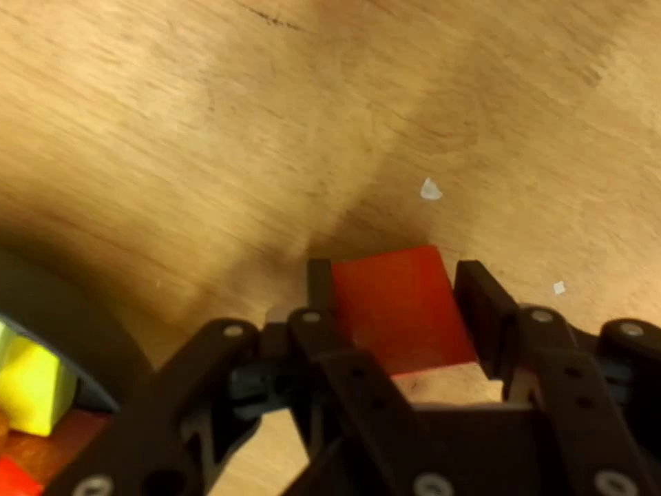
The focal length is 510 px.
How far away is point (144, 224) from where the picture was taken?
167 millimetres

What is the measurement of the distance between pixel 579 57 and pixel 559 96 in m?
0.012

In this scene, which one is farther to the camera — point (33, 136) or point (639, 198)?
point (639, 198)

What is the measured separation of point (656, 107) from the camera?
168mm

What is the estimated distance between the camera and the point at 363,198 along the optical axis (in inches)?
6.70

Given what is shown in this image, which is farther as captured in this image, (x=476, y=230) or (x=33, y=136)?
(x=476, y=230)

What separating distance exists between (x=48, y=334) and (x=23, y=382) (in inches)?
2.10

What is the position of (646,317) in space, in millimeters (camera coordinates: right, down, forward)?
(120, 27, 196)

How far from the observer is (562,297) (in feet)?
0.623

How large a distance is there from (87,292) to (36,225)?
2.8 cm

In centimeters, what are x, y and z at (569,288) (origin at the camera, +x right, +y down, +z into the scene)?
(8.7, 1.5, 18.9)

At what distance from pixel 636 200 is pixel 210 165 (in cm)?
14.6

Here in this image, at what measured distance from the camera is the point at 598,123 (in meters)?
0.169

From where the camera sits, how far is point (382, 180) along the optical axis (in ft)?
0.553

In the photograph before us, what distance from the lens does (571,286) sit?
18.9 centimetres

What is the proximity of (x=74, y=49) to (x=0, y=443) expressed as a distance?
12.2 centimetres

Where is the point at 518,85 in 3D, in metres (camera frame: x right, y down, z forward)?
(0.059, -0.051, 0.162)

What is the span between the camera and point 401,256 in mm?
166

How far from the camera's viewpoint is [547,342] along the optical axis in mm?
114

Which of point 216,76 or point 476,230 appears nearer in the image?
point 216,76

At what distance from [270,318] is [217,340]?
0.227ft
